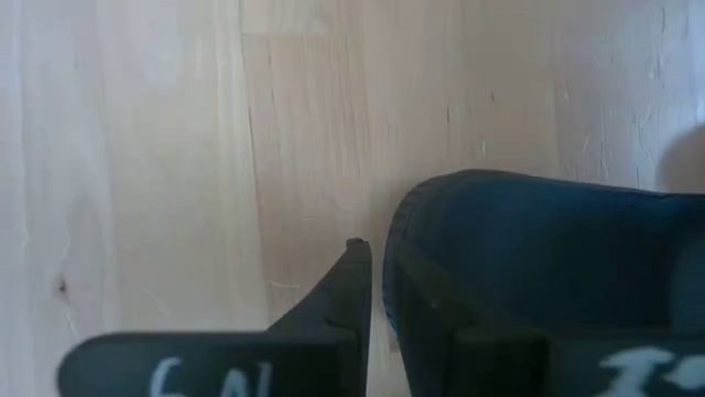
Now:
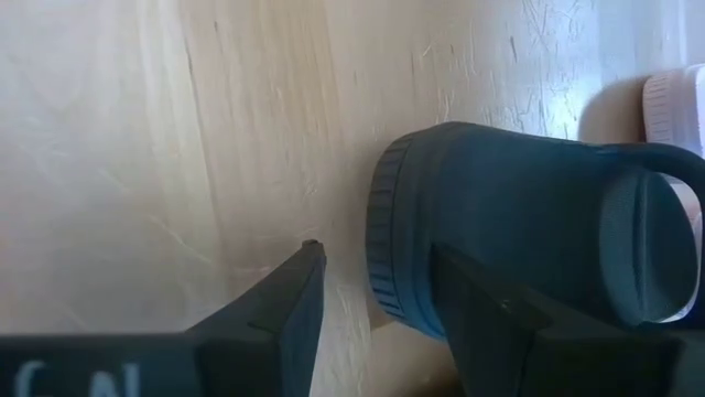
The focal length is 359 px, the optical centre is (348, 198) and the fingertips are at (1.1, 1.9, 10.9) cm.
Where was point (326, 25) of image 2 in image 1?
[364, 88]
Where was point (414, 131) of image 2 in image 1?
[438, 176]
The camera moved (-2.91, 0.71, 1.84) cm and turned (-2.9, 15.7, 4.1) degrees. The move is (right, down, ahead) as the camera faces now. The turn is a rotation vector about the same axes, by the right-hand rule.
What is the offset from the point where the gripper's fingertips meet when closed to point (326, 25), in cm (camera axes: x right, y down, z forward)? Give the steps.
In image 1: (364, 88)
Lens distortion: small
Without the rotation = (364, 88) rotated by (2.9, -15.7, -4.1) degrees = (254, 67)
Parallax in x = 254 - 326 = -72 px
Pixels from centre = 254 - 348 = -94 px
Depth = (focal length × move right - pixels from centre × move ahead) / parallax = (359 × (-2.91) - (-94) × 1.84) / (-72) = (-1044.69 - (-172.96)) / (-72) = -871.73 / (-72) = 12.1 cm
Right of the camera = (x - centre x) × depth / focal length = (326 - 348) × 12.1 / 359 = -0.7 cm
Down from the camera = (y - centre y) × depth / focal length = (25 - 198) × 12.1 / 359 = -5.8 cm
Offset = (right, down, depth) - fingertips = (-0.7, -5.8, 12.1) - (1.1, 1.9, 10.9) = (-1.8, -7.7, 1.2) cm
Would the fingertips close on that exact spot? no
